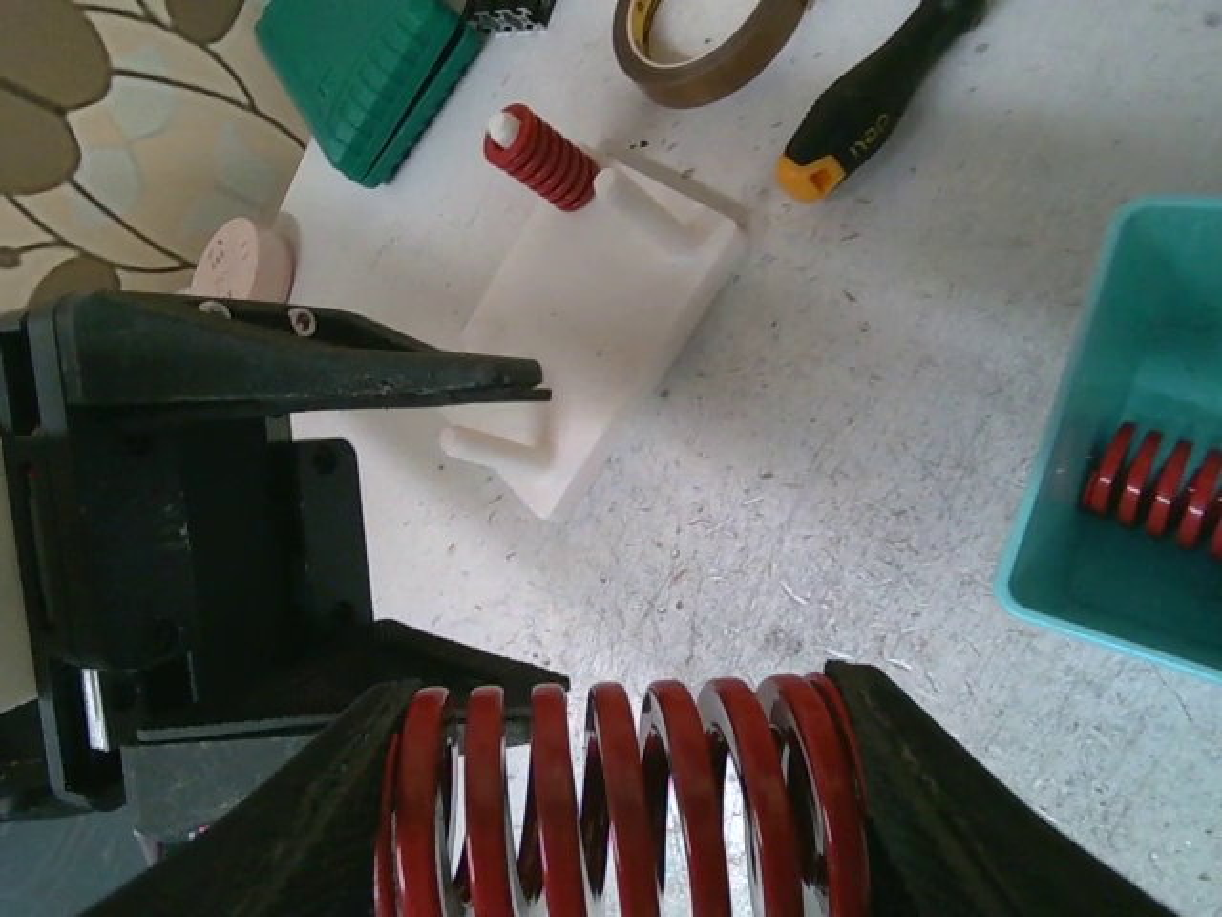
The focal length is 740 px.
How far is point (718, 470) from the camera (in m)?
0.312
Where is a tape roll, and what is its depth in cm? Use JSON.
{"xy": [697, 81], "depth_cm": 34.1}
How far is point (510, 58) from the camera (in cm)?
44.7
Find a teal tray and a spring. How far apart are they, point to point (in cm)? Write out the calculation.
Teal tray: at (1083, 574), depth ≈ 22.9 cm
Spring: at (524, 144), depth ≈ 32.8 cm
Gap in the image plane ≈ 25.5 cm
Depth gap = 32.8 - 22.9 = 9.9 cm
Straight-line distance = sqrt(gap in the image plane^2 + depth gap^2) = sqrt(25.5^2 + 9.9^2) = 27.4 cm
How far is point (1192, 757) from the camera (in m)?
0.208
